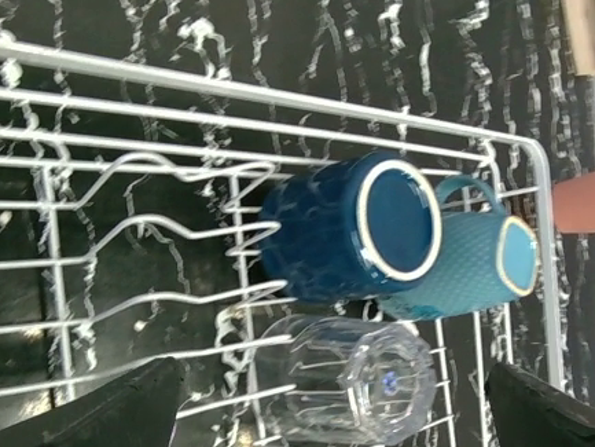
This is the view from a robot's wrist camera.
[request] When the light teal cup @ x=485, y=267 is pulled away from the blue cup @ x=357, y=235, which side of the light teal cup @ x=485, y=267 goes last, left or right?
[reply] left
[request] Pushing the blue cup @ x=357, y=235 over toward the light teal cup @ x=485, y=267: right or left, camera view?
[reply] right
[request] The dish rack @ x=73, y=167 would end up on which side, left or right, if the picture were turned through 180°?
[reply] right
